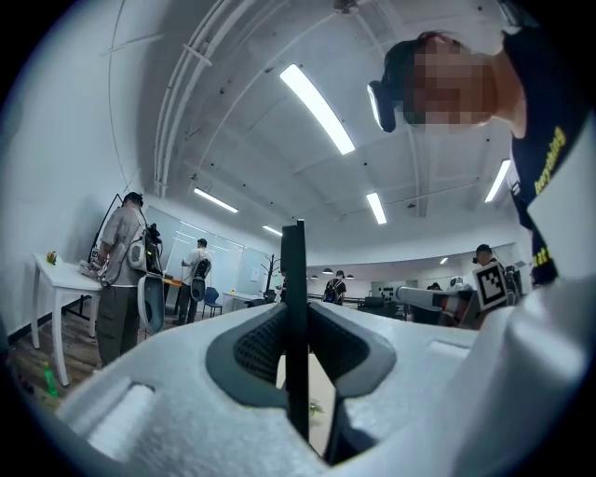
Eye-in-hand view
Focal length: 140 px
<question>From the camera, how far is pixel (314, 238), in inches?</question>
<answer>222.7 in</answer>
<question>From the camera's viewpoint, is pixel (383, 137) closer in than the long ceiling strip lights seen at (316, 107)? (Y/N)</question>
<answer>N</answer>
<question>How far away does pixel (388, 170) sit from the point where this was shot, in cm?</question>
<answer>261.7 cm</answer>
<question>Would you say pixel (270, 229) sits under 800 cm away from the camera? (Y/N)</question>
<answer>Y</answer>
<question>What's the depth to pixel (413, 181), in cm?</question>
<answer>264.5 cm</answer>
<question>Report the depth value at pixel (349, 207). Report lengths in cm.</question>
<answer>418.5 cm</answer>
